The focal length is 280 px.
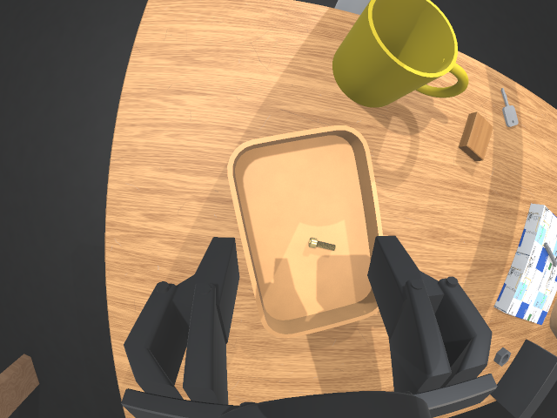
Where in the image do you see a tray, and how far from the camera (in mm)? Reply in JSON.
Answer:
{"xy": [298, 211], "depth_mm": 249}

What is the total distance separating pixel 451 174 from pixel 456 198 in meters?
0.027

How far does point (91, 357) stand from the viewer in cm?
85.8

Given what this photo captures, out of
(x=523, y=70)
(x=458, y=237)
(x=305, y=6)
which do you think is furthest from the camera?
(x=523, y=70)

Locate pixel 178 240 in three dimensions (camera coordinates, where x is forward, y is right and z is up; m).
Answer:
(0.246, -0.091, -0.029)

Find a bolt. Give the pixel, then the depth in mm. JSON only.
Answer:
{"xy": [319, 244], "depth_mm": 247}

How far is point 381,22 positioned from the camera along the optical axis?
0.200m

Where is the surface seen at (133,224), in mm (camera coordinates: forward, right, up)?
(241, -136, -14)

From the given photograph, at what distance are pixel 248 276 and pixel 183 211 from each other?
85 millimetres

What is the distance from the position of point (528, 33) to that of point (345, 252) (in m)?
1.776

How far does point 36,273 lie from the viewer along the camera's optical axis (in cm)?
80.7

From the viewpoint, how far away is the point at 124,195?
237mm

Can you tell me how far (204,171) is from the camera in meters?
0.242

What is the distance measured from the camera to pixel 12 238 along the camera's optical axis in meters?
0.783

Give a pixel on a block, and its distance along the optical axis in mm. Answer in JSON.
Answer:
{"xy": [476, 137], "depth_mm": 245}

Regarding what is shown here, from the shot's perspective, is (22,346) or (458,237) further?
(22,346)

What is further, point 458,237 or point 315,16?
point 458,237

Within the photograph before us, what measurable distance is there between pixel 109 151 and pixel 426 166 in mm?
902

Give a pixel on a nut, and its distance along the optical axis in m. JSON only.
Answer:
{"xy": [502, 356], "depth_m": 0.288}

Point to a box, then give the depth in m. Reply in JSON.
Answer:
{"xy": [532, 269], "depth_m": 0.260}

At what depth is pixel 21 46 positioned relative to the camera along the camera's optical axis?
0.701 meters

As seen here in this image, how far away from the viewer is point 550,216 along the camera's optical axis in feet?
0.841

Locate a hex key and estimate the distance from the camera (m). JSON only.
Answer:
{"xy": [551, 254], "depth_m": 0.256}
